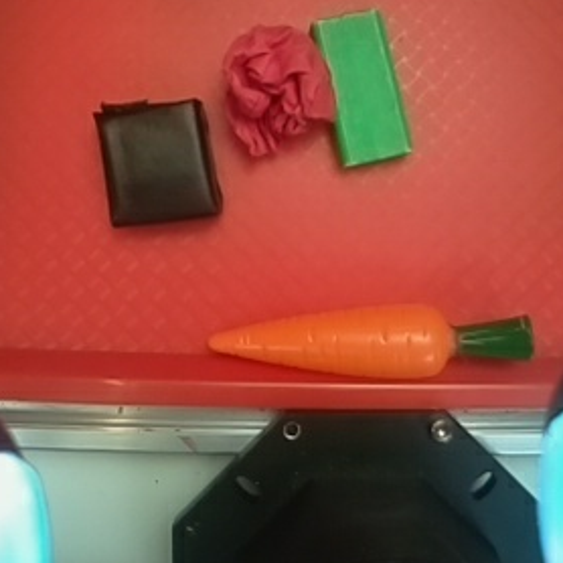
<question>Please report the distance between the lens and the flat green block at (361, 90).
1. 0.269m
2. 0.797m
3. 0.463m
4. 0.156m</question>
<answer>1.</answer>
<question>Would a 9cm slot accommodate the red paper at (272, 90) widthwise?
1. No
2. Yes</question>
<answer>2.</answer>
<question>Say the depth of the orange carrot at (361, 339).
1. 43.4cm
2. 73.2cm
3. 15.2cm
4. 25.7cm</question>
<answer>4.</answer>
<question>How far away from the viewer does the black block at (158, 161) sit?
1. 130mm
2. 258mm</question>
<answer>2.</answer>
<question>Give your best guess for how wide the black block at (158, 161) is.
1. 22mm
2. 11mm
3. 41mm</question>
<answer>3.</answer>
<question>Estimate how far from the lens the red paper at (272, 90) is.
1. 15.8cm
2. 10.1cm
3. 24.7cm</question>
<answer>3.</answer>
